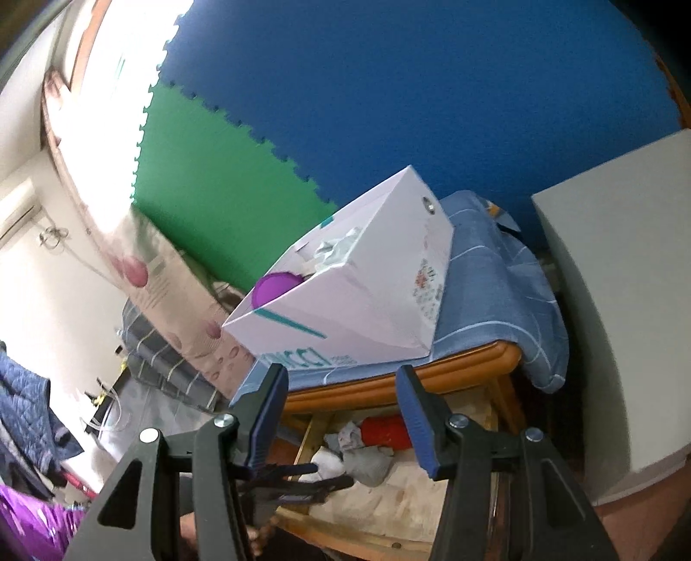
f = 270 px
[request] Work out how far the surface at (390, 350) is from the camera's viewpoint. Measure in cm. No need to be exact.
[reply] The surface at (390, 350) sits 24 centimetres from the camera.
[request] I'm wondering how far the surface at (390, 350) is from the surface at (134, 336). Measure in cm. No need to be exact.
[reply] The 3D distance between the surface at (134, 336) and the surface at (390, 350) comes to 132 centimetres.
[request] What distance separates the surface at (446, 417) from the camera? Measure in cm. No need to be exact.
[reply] The distance from the camera to the surface at (446, 417) is 8 centimetres.
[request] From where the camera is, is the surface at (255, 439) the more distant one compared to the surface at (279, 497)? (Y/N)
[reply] N
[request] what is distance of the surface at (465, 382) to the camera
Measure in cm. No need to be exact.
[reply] In this image, the depth of the surface at (465, 382) is roughly 21 centimetres.
